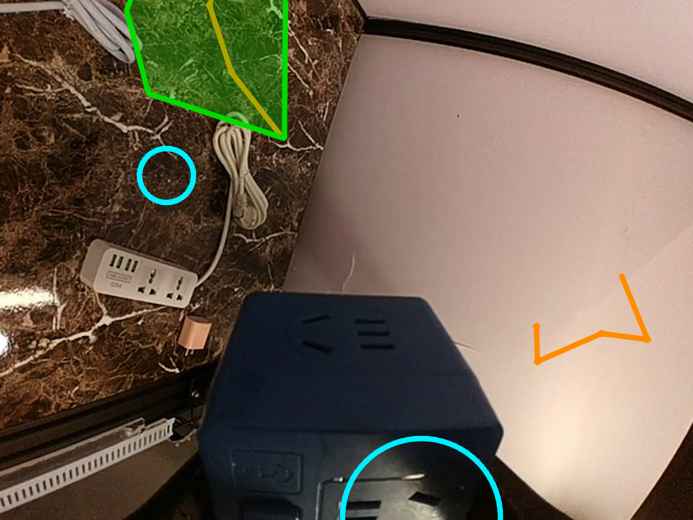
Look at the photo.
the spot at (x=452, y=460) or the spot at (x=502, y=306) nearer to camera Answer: spot at (x=452, y=460)
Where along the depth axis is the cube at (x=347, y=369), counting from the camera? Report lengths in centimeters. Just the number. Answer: 7.8
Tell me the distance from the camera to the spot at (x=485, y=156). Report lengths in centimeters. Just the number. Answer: 69.2
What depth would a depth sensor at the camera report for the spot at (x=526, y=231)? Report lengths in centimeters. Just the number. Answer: 66.7
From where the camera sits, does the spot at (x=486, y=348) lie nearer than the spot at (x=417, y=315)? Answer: nope
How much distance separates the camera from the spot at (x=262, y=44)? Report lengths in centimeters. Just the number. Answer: 46.2
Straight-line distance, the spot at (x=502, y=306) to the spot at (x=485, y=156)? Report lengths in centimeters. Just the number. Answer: 29.1
